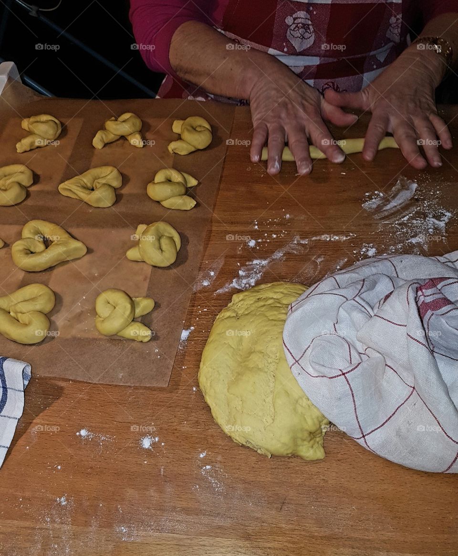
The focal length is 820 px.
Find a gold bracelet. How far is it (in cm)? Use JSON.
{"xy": [436, 47], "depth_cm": 130.3}
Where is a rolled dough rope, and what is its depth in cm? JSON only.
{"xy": [342, 143], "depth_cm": 125.9}
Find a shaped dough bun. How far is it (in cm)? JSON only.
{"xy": [42, 252], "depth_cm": 117.2}
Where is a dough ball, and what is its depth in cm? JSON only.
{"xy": [258, 377], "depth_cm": 101.0}
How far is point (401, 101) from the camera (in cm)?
126.7
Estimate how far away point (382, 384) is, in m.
0.97
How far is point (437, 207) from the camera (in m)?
1.20
